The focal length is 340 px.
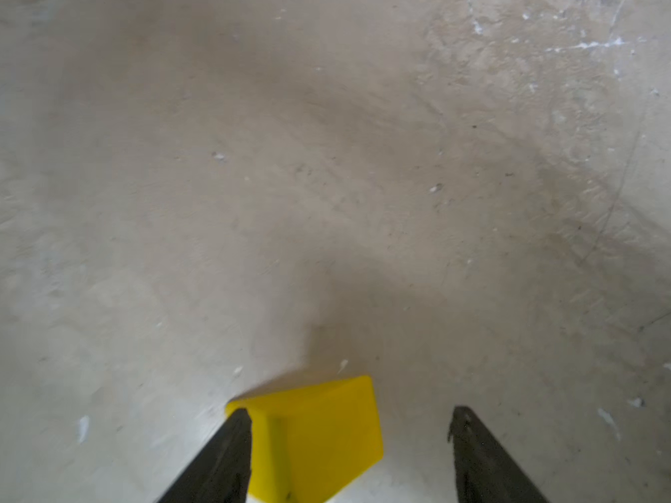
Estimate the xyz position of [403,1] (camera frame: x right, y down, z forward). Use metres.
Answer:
(0.032, -0.108, 0.149)

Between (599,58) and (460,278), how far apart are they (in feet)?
0.37

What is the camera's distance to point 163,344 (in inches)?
5.51

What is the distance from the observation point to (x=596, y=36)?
14.4cm

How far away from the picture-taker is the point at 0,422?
0.14 metres

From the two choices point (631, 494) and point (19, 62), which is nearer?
point (631, 494)

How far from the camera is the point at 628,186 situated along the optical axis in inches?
5.39

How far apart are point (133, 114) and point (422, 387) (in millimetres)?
163

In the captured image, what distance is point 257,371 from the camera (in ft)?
0.45

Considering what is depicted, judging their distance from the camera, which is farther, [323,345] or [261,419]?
[323,345]

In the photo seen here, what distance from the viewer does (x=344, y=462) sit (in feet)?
0.38

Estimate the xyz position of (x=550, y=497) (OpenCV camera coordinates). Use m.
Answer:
(0.082, 0.087, 0.128)

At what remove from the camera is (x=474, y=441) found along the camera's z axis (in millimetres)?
79

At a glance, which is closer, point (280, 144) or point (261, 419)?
point (261, 419)

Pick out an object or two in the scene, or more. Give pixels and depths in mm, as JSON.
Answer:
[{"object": "yellow wedge block", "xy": [317, 437], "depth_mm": 111}]

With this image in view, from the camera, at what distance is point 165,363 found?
139mm

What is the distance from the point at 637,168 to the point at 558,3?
0.08 metres

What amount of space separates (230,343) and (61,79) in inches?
5.25
